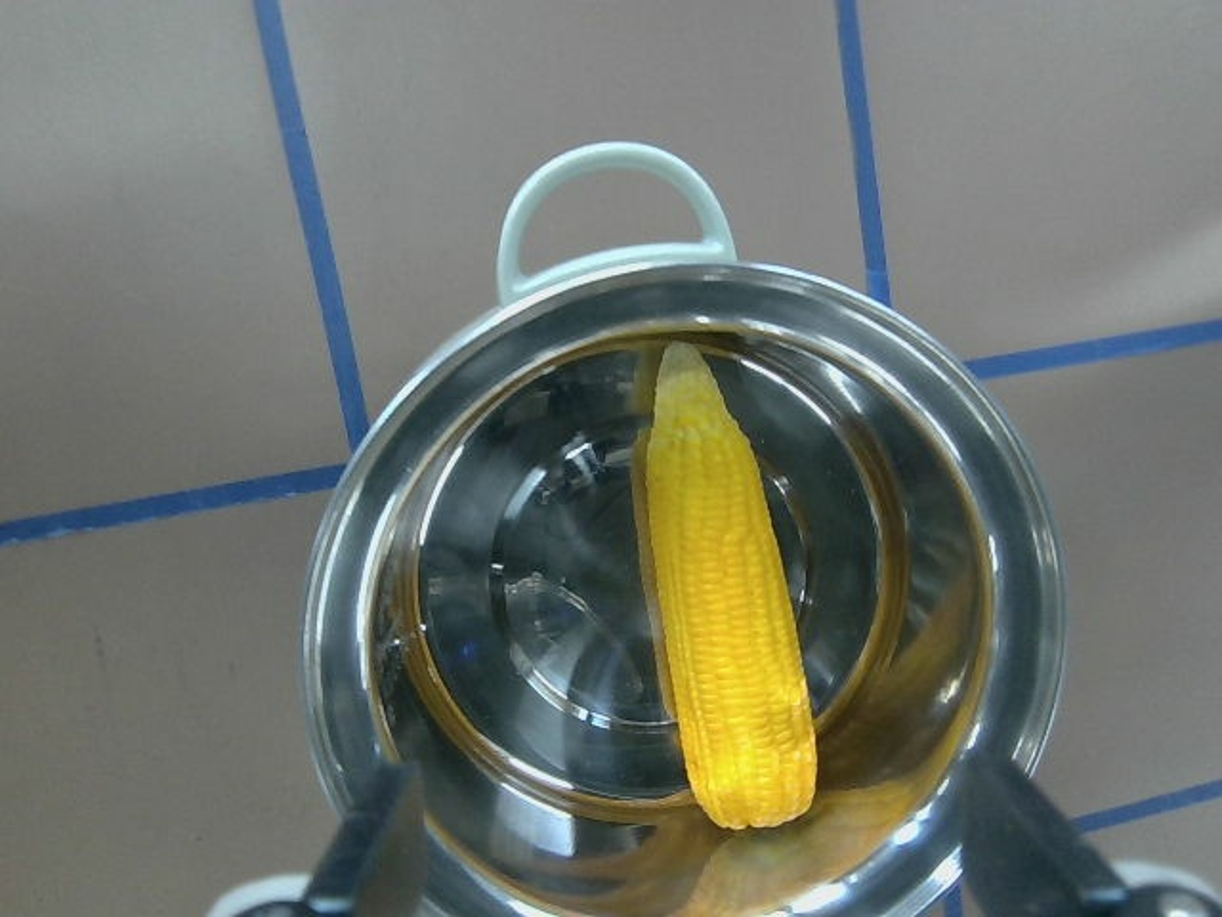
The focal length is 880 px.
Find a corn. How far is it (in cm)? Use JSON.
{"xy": [739, 698], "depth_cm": 31.2}
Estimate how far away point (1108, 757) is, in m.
0.440
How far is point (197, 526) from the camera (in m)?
0.376
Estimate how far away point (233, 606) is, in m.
0.382
